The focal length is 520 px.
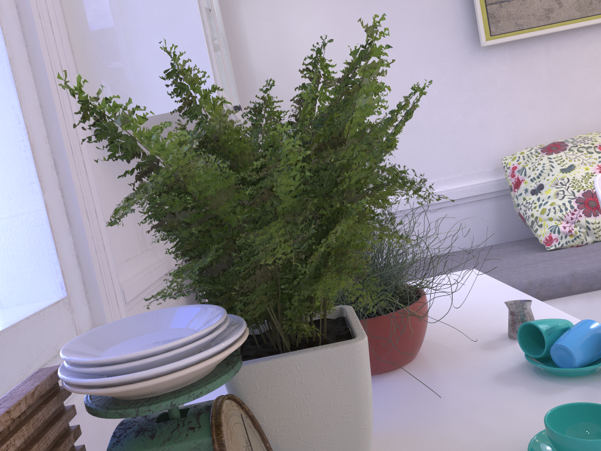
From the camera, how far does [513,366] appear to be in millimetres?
815

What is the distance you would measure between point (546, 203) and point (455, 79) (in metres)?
0.74

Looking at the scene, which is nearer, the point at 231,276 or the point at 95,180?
the point at 231,276

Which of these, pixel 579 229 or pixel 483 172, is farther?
pixel 483 172

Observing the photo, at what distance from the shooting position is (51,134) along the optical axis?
1322 mm

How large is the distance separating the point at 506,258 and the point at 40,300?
1645mm

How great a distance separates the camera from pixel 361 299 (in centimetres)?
47

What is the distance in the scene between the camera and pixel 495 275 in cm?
190

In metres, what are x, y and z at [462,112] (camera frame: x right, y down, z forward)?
(0.78, -0.54, 2.49)

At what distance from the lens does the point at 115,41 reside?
151cm

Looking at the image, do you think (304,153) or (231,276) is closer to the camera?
(304,153)

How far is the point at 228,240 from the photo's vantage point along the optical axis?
537 millimetres

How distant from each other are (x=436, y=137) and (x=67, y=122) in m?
1.70

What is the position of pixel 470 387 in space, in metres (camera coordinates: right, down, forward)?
(0.25, 0.24, 0.77)

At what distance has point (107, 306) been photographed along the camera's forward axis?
139 cm

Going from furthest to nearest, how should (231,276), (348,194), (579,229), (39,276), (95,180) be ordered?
(579,229) → (95,180) → (39,276) → (231,276) → (348,194)

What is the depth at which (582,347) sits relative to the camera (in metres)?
0.73

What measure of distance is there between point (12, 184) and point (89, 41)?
522 millimetres

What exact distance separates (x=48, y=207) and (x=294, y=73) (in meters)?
1.49

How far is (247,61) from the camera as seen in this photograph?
8.01 feet

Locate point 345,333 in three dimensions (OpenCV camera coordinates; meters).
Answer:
(0.05, 0.13, 0.62)

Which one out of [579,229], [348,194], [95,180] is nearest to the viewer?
[348,194]

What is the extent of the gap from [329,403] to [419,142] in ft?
6.87
